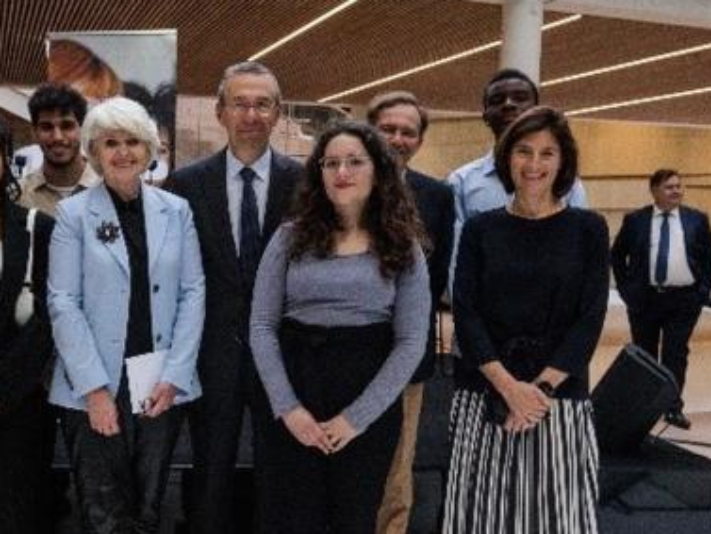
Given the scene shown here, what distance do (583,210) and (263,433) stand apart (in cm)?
112

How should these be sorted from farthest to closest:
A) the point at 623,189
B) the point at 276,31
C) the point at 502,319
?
1. the point at 623,189
2. the point at 276,31
3. the point at 502,319

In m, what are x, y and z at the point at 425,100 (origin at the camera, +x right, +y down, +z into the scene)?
(0.94, -2.43, 13.67)

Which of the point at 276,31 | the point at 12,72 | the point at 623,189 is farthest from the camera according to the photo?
the point at 623,189

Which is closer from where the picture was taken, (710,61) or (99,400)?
(99,400)

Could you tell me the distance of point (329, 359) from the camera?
7.86 ft

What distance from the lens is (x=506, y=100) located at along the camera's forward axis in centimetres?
336

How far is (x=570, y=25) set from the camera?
30.0 feet

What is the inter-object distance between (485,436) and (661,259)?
447cm

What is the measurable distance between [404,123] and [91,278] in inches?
50.0

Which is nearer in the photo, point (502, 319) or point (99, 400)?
point (99, 400)

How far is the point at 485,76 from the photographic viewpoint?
11765 millimetres

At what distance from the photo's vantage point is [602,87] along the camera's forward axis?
13.2 metres

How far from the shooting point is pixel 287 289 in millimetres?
2422

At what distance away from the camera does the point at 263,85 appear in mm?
2691

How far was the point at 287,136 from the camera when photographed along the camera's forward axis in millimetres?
7540

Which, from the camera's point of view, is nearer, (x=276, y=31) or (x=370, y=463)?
(x=370, y=463)

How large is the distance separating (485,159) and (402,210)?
3.59 feet

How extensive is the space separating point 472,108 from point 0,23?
8214mm

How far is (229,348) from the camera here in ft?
8.51

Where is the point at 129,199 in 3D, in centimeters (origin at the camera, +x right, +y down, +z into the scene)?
(-62, -19, 238)

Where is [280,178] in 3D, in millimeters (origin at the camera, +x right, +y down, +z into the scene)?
(-239, -271, 2743)

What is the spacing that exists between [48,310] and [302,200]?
2.48 feet
